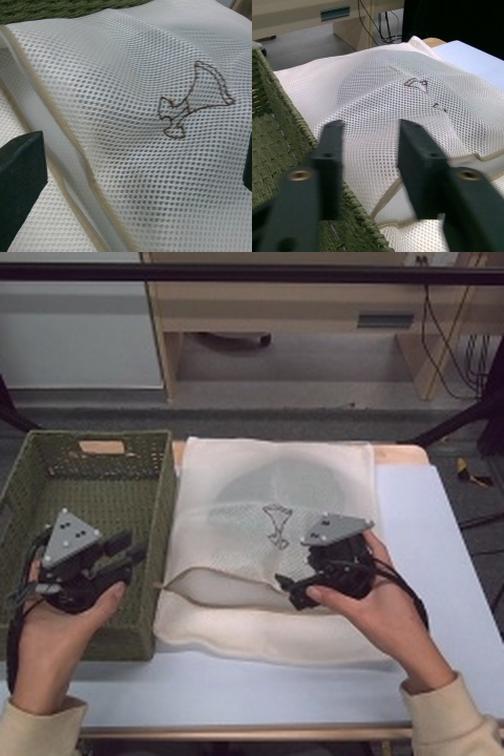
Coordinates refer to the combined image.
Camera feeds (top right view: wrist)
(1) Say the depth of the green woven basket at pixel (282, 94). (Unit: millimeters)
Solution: 238 mm
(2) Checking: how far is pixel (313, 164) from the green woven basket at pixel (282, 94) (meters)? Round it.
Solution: 0.19 m
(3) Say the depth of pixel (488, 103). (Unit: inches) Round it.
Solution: 16 in
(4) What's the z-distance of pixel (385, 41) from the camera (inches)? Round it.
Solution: 74 in
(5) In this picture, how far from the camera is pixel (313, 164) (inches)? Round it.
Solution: 3 in
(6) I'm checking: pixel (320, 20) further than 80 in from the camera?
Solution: no
